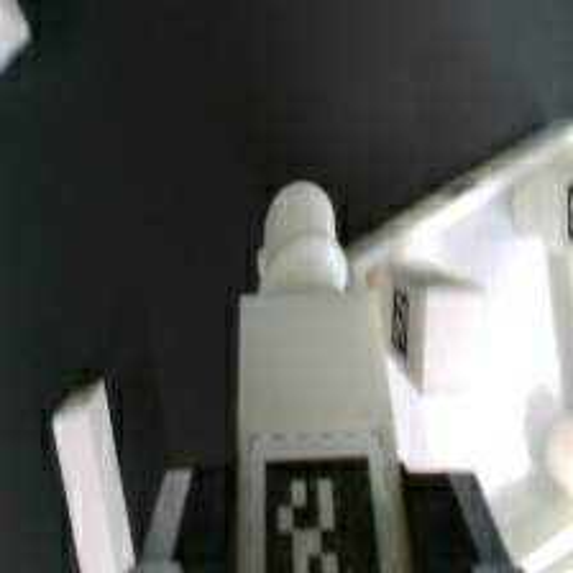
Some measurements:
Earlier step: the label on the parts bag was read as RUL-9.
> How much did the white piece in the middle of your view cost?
Can't tell from the photo.
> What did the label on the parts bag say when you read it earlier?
The label on the parts bag said RUL-9.
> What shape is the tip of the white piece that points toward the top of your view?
It is rounded, like a small dome.
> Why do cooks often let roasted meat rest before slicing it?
Resting helps the meat hold on to its juices when it is cut.
> what is distance of the white strip near (90, 474) to the camera
(in cm) Answer in JSON.
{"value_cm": 25.2}
> depth from camera for the spot at pixel (218, 75)
(in cm) Answer in JSON.
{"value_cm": 26.3}
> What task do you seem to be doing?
Possibly assembling white parts.
